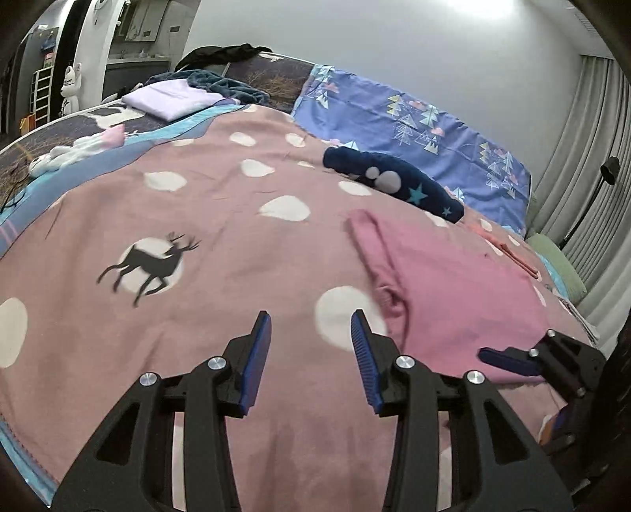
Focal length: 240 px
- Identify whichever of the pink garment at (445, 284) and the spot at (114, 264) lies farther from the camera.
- the pink garment at (445, 284)
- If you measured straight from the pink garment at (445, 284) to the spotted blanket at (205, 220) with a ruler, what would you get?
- about 12.6 inches
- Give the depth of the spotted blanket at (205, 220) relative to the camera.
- about 10.6 inches
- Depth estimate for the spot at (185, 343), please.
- about 6.0 inches
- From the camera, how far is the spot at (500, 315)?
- about 11.0 inches
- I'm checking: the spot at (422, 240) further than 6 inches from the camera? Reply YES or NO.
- YES
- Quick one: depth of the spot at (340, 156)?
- about 20.9 inches
